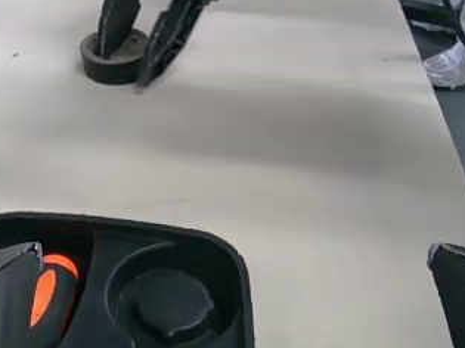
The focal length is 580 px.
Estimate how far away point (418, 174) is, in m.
0.340
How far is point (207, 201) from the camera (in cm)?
32.2
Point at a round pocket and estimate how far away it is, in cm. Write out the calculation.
Position in the image: (169, 307)
Edge pixels: (109, 296), (235, 296)
Span in pixels = 235 − 109 = 126 px
Physical span ≈ 5.5 cm
Distance from the camera = focal length × physical span ÷ span in pixels = 580 × 5.5 ÷ 126 = 25.3 cm
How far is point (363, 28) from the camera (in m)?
0.458
